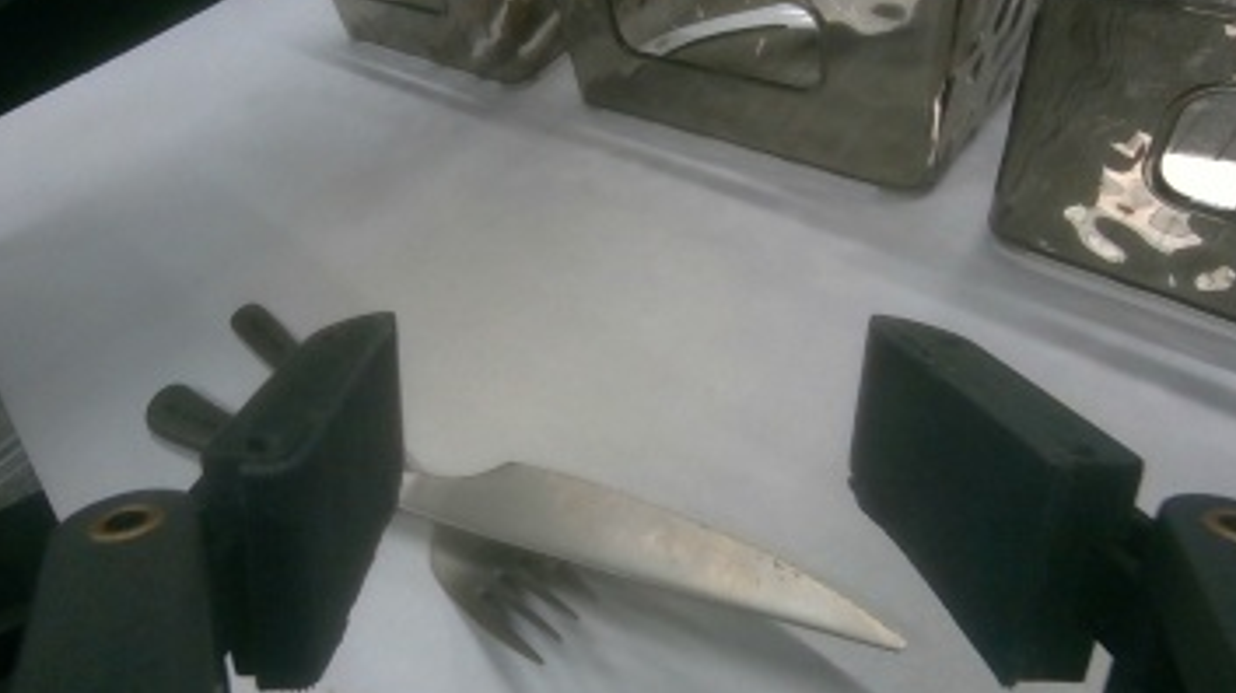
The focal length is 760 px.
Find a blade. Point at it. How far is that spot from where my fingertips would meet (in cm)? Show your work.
Where the fingertips would meet: pixel (619, 356), depth ≈ 11.2 cm
Blade: pixel (540, 512), depth ≈ 18.0 cm
Ahead = object depth - fingertip depth = 18.0 - 11.2 = 6.8 cm
Right of the fingertips ≈ -1.3 cm
Down from the fingertips ≈ 4.1 cm
Distance = √(ahead² + right² + down²) = √(6.8² + (-1.3)² + 4.1²) = 8.0 cm
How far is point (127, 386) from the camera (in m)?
0.270
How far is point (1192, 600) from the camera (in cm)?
5.6
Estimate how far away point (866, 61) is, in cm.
21.7
